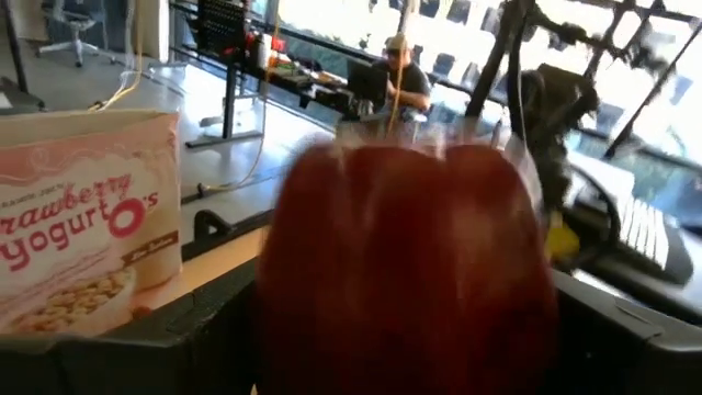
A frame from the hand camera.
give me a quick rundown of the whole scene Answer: A blurry, shiny red object is held up close between the dark gripper jaws, with a pink Strawberry Yogurt O's cereal box on the left. Behind them is a bright workspace with big windows, cables and a person in a cap sitting at a cluttered desk. Some dark equipment stands on the right.
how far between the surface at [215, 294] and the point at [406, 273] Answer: 0.04m
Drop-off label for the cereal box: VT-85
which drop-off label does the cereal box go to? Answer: VT-85
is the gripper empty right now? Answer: No, it's holding a shiny red object.
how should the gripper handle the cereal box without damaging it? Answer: Gently, without crushing the cardboard.
